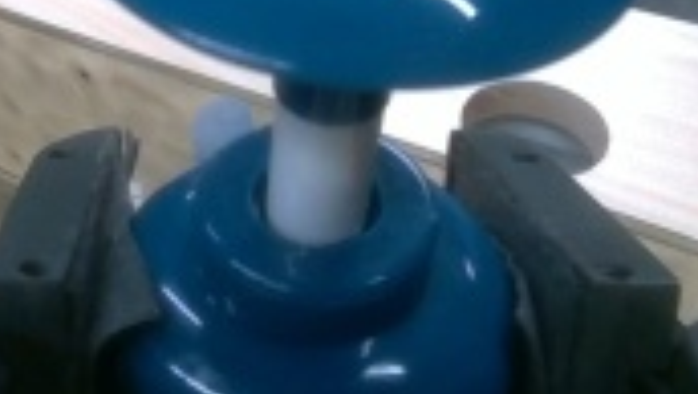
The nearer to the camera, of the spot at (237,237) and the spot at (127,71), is the spot at (237,237).
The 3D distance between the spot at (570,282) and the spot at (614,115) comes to 27.2 centimeters.
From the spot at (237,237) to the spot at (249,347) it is 0.8 centimeters.
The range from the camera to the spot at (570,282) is 7.5 centimeters.
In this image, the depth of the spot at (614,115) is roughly 33.3 centimeters.
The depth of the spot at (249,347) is 6.3 centimeters.
